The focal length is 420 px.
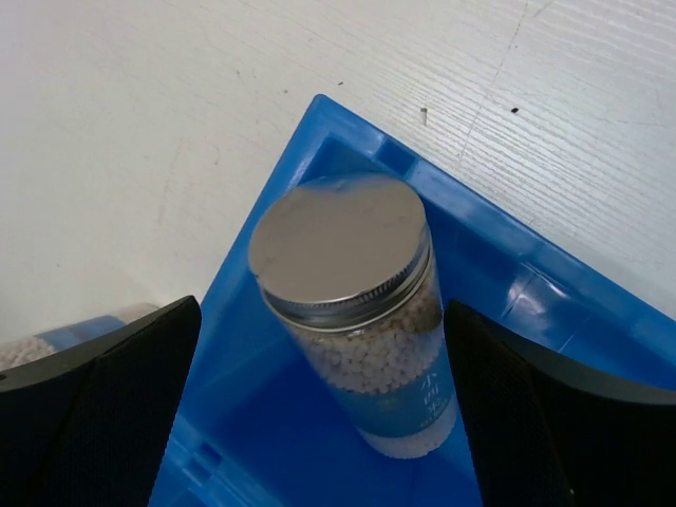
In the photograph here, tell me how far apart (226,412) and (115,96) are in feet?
0.799

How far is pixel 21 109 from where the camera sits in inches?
12.90

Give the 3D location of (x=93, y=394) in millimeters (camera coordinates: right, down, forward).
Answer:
(-50, 28, 84)

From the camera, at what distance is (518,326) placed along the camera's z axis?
0.235m

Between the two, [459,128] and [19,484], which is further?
[459,128]

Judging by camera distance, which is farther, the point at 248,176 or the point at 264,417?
the point at 248,176

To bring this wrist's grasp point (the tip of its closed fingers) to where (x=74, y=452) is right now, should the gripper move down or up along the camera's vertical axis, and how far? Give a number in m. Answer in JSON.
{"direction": "down", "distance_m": 0.021}

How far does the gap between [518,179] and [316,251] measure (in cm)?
16.1

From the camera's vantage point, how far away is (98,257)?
12.64 inches

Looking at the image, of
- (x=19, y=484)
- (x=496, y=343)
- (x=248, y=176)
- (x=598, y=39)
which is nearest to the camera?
(x=19, y=484)

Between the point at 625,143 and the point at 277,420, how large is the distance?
0.757 feet

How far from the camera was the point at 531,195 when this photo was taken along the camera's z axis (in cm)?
22.6

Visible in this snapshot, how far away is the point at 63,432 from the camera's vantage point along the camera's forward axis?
0.248 ft

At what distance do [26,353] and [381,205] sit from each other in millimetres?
210

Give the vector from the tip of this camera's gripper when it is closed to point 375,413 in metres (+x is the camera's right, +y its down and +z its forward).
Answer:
(0.020, 0.039, 0.000)

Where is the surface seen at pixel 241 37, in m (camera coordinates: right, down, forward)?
(-0.063, -0.144, 0.266)

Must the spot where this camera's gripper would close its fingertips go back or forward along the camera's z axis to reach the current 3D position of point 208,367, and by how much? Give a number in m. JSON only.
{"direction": "forward", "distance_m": 0.040}

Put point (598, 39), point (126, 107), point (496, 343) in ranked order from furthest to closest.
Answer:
point (126, 107), point (598, 39), point (496, 343)

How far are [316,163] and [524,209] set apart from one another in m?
0.136

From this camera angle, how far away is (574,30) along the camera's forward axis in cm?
21.1

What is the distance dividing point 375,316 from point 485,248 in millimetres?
145

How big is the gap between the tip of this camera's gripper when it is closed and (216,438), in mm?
87

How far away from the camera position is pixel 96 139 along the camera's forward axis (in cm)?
30.9

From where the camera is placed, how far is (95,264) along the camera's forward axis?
0.323 m

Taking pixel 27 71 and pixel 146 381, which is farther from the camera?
pixel 27 71

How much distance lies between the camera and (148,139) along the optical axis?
295mm

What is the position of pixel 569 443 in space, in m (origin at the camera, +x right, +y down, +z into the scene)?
(0.039, 0.031, 0.069)
